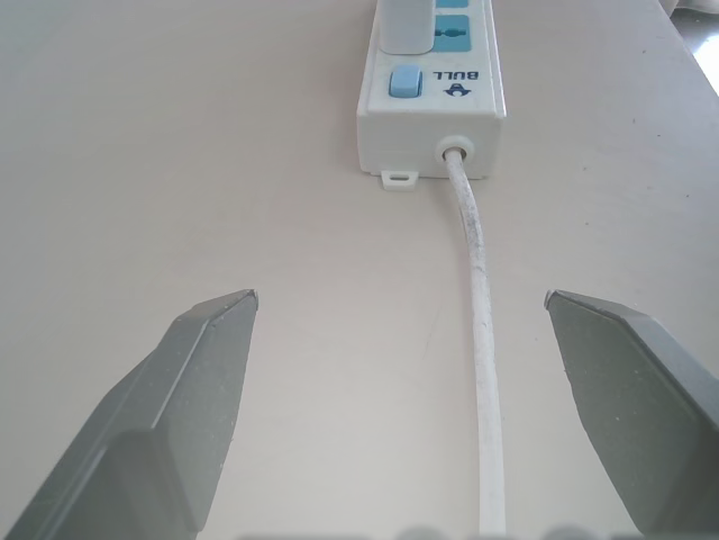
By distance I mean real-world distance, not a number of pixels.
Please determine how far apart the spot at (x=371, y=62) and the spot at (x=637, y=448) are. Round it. 17 cm
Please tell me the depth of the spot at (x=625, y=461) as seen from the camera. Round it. 7 cm
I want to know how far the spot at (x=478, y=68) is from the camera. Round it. 18 cm
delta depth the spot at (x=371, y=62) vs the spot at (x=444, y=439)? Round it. 5 cm
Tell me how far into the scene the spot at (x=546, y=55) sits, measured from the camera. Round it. 24 cm
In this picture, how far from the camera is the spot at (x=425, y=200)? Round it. 19 cm
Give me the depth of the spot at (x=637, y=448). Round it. 7 cm
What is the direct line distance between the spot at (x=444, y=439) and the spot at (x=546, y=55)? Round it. 21 cm
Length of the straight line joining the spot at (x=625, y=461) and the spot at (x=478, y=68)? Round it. 16 cm
